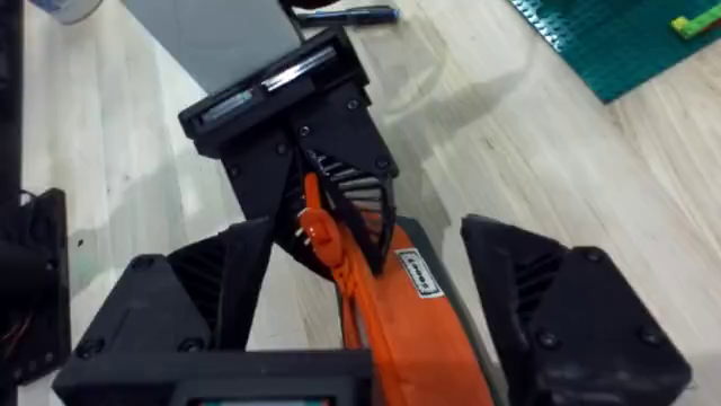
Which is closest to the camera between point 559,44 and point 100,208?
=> point 559,44
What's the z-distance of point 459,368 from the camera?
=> around 22.4 centimetres
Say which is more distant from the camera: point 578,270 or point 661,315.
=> point 661,315
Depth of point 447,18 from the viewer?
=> around 37.1 centimetres
